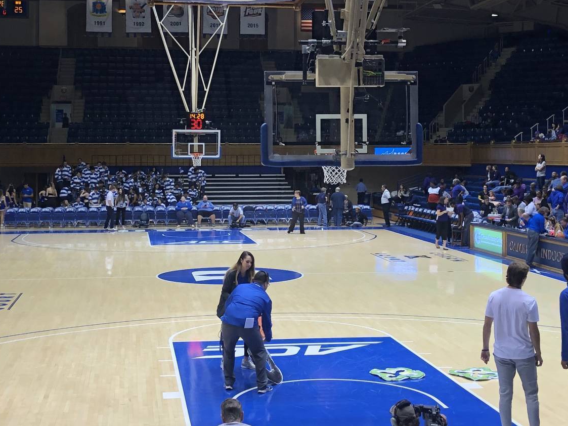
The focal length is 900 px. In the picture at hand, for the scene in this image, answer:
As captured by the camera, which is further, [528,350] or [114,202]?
[114,202]

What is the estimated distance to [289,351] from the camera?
12506 millimetres

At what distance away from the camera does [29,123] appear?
39.5m

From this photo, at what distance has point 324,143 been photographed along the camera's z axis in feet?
44.4

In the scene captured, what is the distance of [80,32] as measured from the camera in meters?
43.2

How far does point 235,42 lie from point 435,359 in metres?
34.8

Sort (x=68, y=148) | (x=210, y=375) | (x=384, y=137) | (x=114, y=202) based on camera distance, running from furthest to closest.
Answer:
(x=68, y=148)
(x=114, y=202)
(x=384, y=137)
(x=210, y=375)

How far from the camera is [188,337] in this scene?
43.7 ft

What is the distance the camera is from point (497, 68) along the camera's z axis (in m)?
42.9

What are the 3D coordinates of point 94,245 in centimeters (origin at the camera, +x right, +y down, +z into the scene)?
(-560, 93, 2679)

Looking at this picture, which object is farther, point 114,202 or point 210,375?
point 114,202

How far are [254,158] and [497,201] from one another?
44.2 feet

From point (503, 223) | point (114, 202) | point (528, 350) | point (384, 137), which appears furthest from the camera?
point (114, 202)

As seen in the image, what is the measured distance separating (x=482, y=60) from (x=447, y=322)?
31.4m

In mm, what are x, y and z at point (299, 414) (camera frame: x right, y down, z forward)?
(149, 2025, 9369)

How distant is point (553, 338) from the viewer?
13587mm

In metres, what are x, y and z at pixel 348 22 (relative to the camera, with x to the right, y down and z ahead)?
(0.75, -2.19, 10.29)

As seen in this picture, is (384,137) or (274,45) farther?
(274,45)

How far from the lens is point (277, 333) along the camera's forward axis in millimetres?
13719

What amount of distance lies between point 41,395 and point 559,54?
35.1m

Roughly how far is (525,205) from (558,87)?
1439cm

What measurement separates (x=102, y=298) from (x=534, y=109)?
26570 mm

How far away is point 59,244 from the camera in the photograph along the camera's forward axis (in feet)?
88.9
